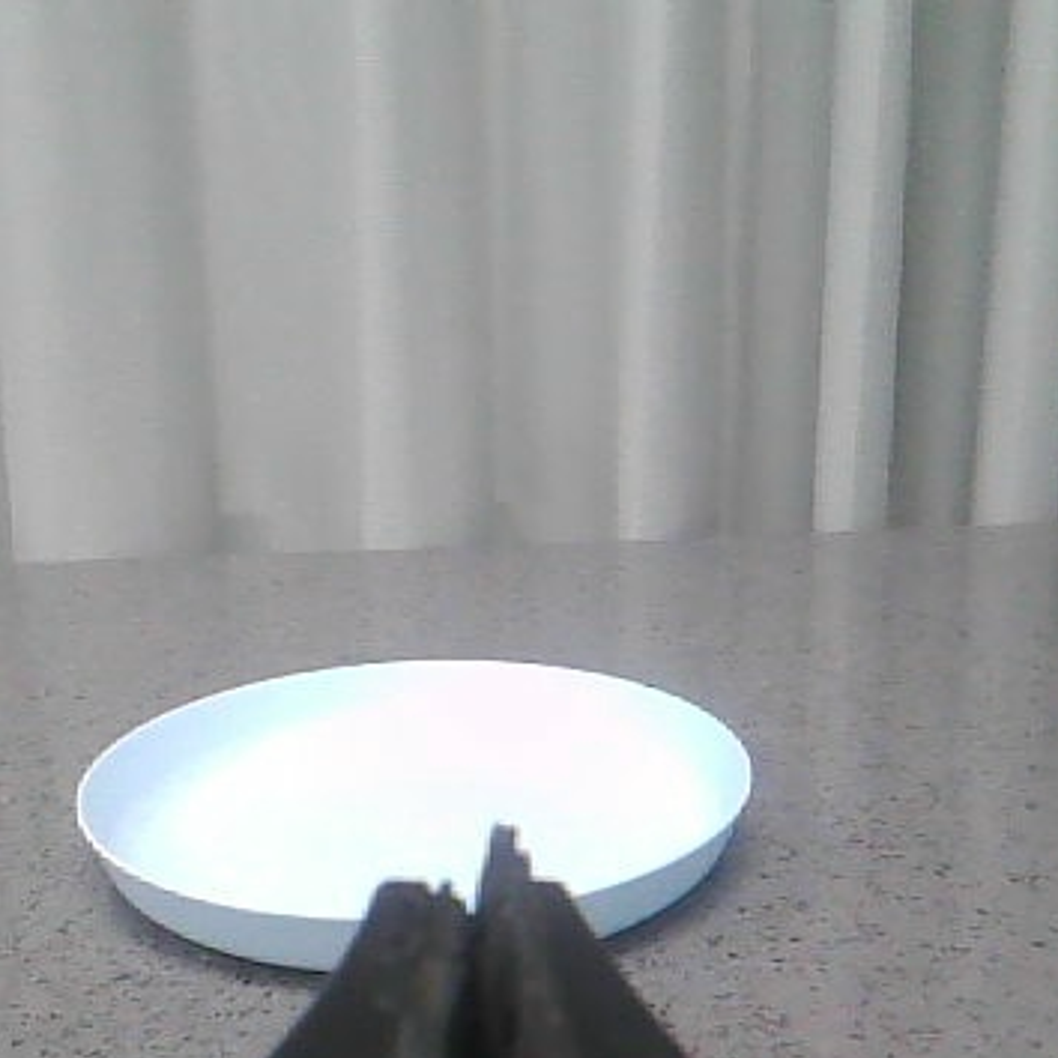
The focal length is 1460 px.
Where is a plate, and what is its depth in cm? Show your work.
Pixel: (252, 814)
Edges: (94, 848), (749, 765)
Size in the image = √((749 − 94)² + (848 − 765)²) = 660 px
Real size ≈ 17.6 cm
Depth = focal length × real size ÷ size in the image = 1460 × 17.6 ÷ 660 = 38.9 cm
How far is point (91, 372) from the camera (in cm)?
71.5
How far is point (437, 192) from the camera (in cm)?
70.7
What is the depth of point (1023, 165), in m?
0.72
